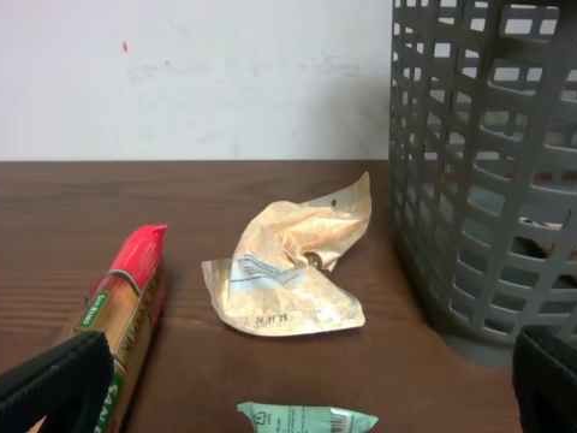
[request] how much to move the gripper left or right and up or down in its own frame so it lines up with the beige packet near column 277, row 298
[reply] left by 0.5 inches; down by 4.6 inches
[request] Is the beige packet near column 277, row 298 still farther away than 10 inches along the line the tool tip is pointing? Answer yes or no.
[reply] no
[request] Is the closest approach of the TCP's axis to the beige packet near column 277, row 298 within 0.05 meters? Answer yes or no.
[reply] no
